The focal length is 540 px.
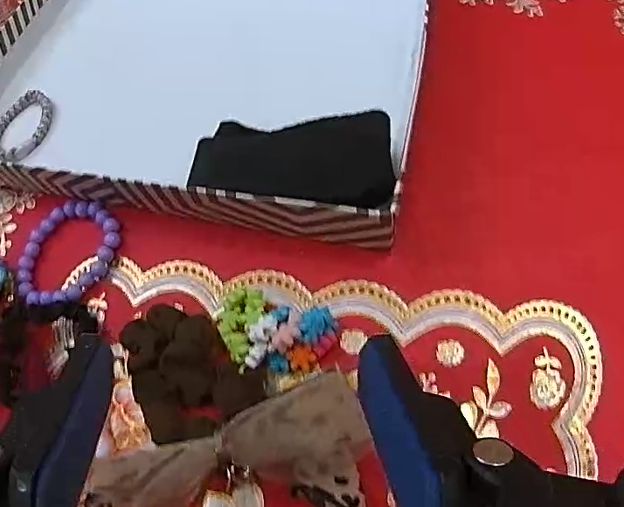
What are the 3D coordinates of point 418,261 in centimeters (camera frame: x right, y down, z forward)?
(5.1, 0.4, 25.7)

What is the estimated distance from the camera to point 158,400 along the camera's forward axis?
0.23 m

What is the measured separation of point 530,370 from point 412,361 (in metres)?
0.06

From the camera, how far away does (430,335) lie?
240 millimetres

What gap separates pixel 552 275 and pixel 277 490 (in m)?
0.16

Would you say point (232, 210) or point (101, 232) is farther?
point (101, 232)

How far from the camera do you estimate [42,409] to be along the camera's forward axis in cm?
8.5

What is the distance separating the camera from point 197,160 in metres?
0.28

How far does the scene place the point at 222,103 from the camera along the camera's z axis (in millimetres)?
321

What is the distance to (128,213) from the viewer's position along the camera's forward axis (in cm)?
29.6

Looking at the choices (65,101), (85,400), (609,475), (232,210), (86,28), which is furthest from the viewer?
(86,28)

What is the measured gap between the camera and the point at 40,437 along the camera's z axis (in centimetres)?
7.8

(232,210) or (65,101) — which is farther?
(65,101)

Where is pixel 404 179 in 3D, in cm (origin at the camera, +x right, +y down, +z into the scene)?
(4.9, -3.8, 27.9)

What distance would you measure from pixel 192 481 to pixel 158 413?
38 millimetres

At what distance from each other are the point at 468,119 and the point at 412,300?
0.11 meters

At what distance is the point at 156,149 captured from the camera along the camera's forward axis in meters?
0.31

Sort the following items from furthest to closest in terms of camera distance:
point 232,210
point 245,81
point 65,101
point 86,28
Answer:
1. point 86,28
2. point 65,101
3. point 245,81
4. point 232,210

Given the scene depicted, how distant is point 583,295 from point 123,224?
24.7 centimetres

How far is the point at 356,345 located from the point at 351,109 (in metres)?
0.14

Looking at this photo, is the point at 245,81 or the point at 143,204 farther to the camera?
the point at 245,81

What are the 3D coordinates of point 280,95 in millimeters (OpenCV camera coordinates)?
(-18, -95, 317)

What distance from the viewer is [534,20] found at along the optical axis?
0.32 meters
